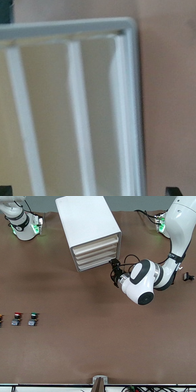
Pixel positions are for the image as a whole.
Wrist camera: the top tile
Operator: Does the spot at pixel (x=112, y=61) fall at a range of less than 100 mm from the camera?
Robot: Nope.
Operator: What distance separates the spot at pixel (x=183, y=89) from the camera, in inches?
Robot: 11 in.
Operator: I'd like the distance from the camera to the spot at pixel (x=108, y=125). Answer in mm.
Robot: 372 mm.
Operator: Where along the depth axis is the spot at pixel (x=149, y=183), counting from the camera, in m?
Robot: 0.36 m.
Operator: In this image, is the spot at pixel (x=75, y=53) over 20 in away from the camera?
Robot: Nope.
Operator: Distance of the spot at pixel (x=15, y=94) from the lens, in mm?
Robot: 247 mm.
